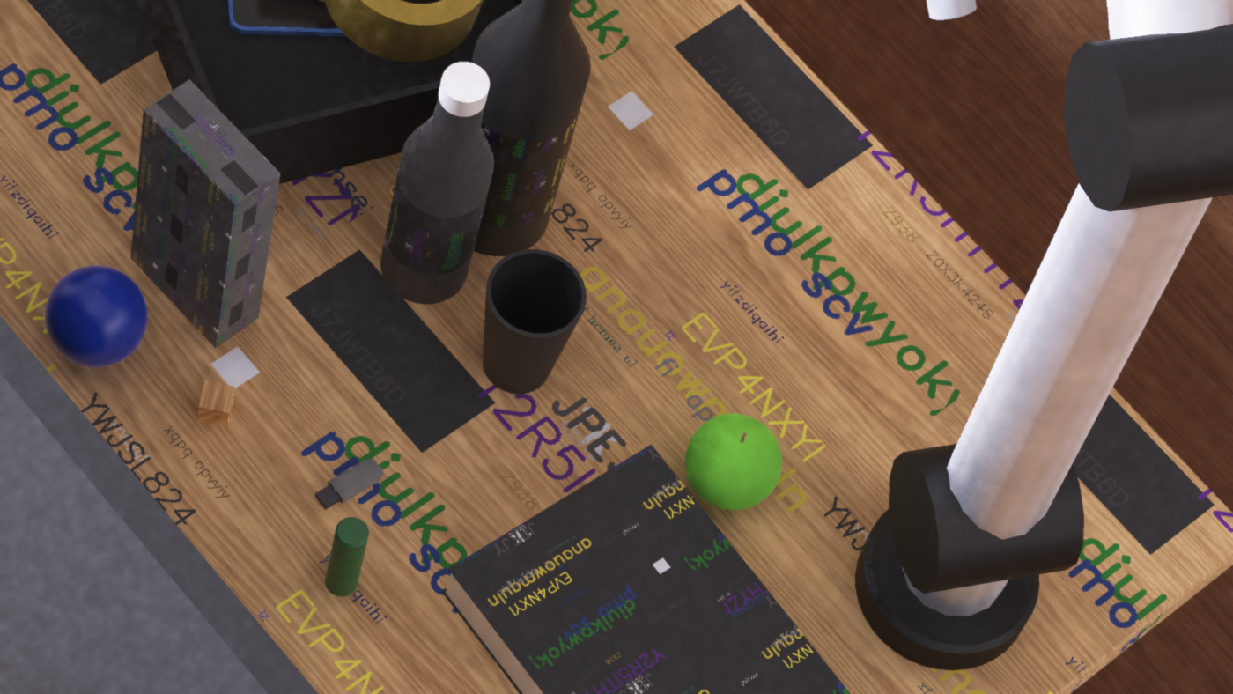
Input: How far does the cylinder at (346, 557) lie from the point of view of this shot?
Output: 2.31 m
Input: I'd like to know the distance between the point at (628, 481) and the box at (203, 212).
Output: 0.33 m
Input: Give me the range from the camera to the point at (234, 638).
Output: 1.83 m
